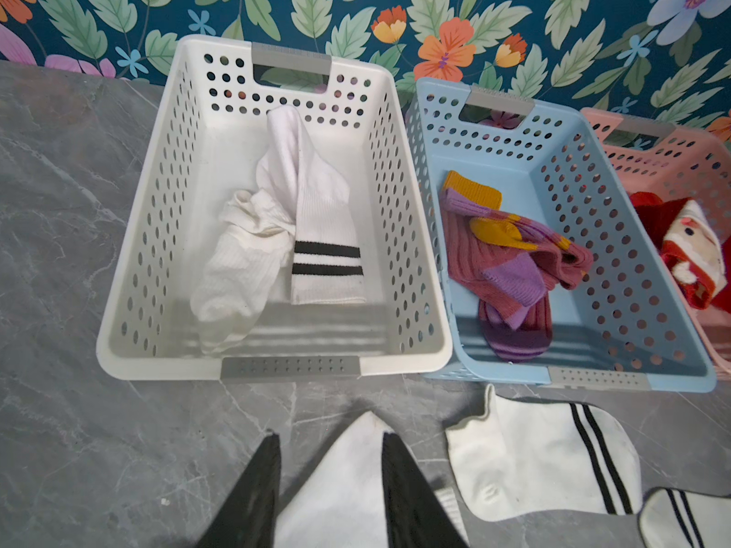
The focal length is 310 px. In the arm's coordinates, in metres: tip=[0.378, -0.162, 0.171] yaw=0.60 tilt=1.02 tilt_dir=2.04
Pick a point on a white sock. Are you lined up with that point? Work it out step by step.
White sock: at (529, 461)
Spot straight below the gripper: (294, 462)
Gap right in the picture ≈ 0.199 m
Gap up in the picture ≈ -0.001 m
Picture right, in the arm's axes = (cos(yaw), sin(yaw)) = (cos(0.60), sin(0.60)) = (0.825, 0.565)
Picture up, in the arm's axes = (-sin(yaw), cos(yaw)) = (-0.565, 0.825)
Move = gap right · picture right + gap up · picture up = 0.199 · (0.825, 0.565) + (-0.001) · (-0.565, 0.825) = (0.165, 0.112) m
Target = tip + move = (0.378, -0.162) + (0.165, 0.112) = (0.543, -0.050) m
Length of the move = √(0.165² + 0.112²) = 0.199 m
Lined up (within 0.02 m)? 0.199 ≥ 0.02, so no
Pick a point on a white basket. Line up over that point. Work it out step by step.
White basket: at (389, 335)
Spot straight below the gripper: (294, 462)
Gap right in the picture ≈ 0.078 m
Gap up in the picture ≈ 0.093 m
Picture right, in the arm's axes = (cos(yaw), sin(yaw)) = (cos(0.60), sin(0.60)) = (0.825, 0.565)
Picture up, in the arm's axes = (-sin(yaw), cos(yaw)) = (-0.565, 0.825)
Move = gap right · picture right + gap up · picture up = 0.078 · (0.825, 0.565) + 0.093 · (-0.565, 0.825) = (0.012, 0.121) m
Target = tip + move = (0.378, -0.162) + (0.012, 0.121) = (0.390, -0.041) m
Length of the move = √(0.012² + 0.121²) = 0.122 m
Lined up to begin with (within 0.02 m)? 0.122 ≥ 0.02, so no
